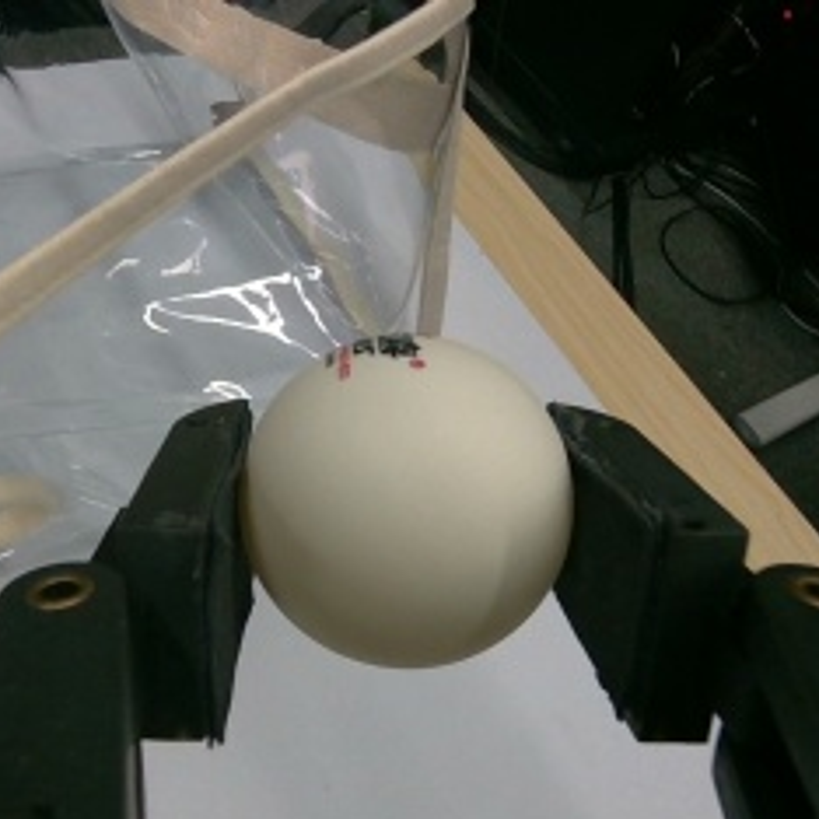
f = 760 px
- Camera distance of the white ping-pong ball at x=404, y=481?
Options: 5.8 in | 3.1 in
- 3.1 in
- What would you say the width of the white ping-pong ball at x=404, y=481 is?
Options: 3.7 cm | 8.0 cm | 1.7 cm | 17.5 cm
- 3.7 cm
